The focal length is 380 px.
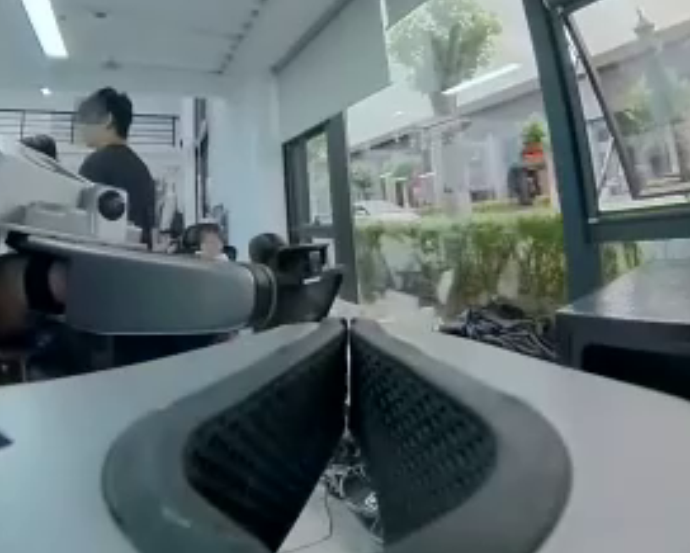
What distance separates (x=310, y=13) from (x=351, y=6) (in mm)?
397

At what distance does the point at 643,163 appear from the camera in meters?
1.02

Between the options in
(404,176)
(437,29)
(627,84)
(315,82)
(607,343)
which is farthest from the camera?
(315,82)

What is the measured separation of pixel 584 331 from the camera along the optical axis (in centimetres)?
43.4

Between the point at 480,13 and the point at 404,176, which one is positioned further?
the point at 404,176

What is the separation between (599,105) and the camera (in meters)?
1.07

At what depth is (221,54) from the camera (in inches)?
125.07

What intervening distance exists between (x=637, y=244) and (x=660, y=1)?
0.80 metres

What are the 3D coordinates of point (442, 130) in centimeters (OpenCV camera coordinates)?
(47.1, -66.5, 167.9)

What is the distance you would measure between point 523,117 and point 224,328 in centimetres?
149.8

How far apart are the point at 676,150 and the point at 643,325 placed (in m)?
0.98

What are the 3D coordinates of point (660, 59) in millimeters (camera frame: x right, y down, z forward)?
(1026, -590, 864)

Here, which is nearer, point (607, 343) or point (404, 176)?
point (607, 343)

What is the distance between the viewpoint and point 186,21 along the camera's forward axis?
8.132 ft

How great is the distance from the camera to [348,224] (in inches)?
100.11

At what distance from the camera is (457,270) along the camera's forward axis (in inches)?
71.93

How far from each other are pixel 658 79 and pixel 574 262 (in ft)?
2.19

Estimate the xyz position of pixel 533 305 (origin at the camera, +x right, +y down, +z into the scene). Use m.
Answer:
(0.743, 0.150, 1.499)

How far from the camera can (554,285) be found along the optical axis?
54.76 inches

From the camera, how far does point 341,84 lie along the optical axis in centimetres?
214.9

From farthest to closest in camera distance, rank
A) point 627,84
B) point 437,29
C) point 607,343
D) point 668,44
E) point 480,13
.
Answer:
point 437,29 → point 480,13 → point 627,84 → point 668,44 → point 607,343

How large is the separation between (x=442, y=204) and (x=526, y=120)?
1.989 feet

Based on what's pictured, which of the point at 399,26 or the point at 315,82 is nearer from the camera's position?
the point at 399,26
